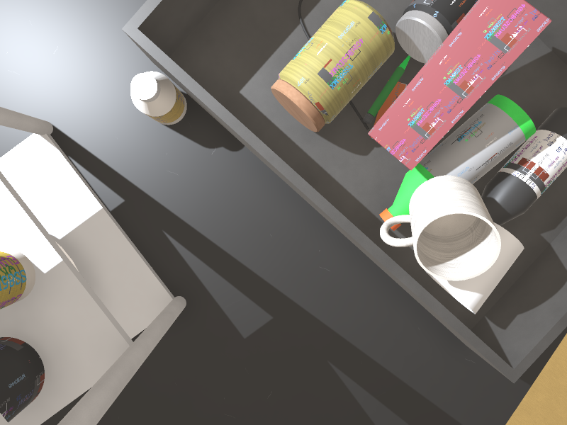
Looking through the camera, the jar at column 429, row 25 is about 0.490 m away.
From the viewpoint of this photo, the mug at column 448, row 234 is 0.535 m away.
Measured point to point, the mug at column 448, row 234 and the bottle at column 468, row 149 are 0.110 m apart.
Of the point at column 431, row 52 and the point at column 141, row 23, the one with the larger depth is the point at column 431, row 52.
